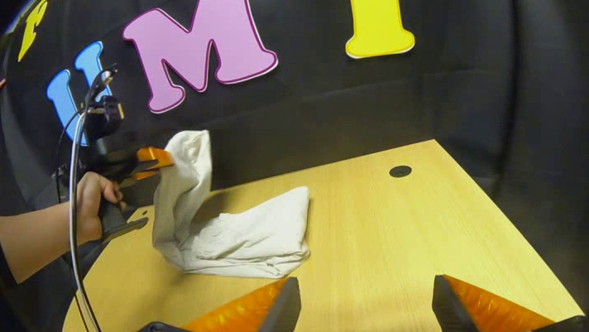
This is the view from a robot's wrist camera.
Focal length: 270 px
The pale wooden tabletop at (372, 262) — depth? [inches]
Around 15.2 in

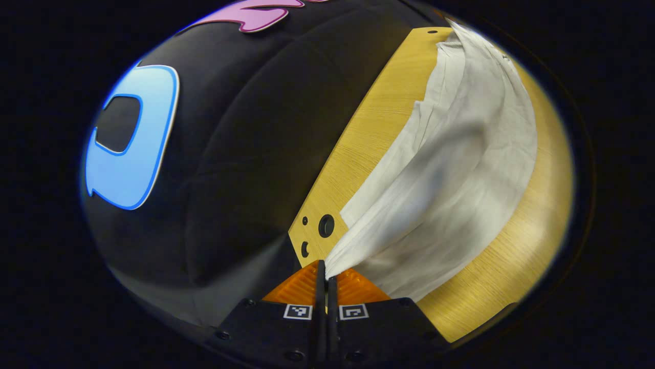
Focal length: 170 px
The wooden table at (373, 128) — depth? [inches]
Around 11.7 in

